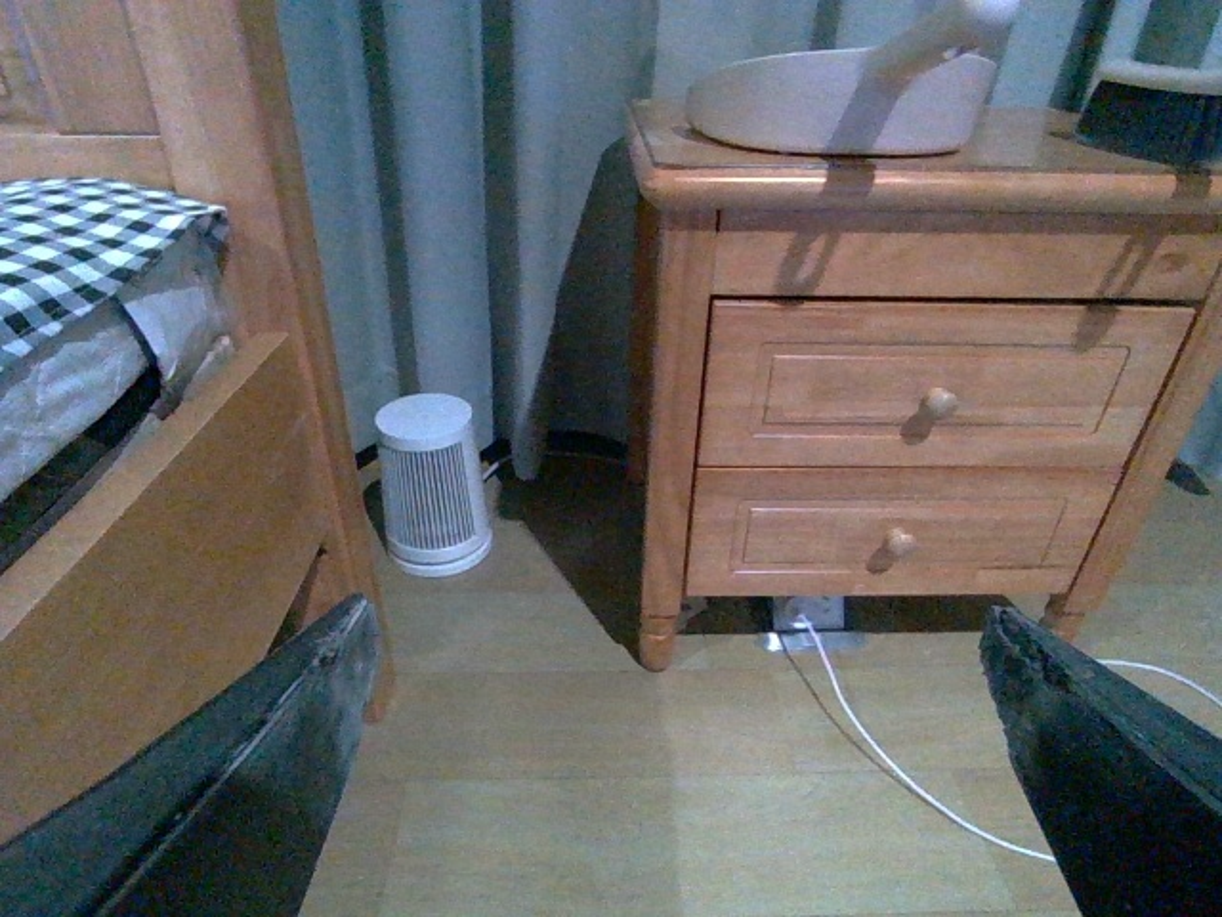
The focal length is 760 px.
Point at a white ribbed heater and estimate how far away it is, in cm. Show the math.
Pixel: (434, 484)
Edges: (418, 395), (444, 576)
Span in pixels = sqrt((444 - 418)^2 + (576 - 395)^2) = 183 px
Actual span: about 22.0 cm
Distance = focal length * actual span / span in pixels = 760 * 22.0 / 183 = 91.4 cm
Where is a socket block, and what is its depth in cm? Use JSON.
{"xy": [812, 616], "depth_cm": 85.9}
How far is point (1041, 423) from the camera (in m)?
0.648
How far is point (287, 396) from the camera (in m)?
0.510
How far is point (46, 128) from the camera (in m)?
0.473
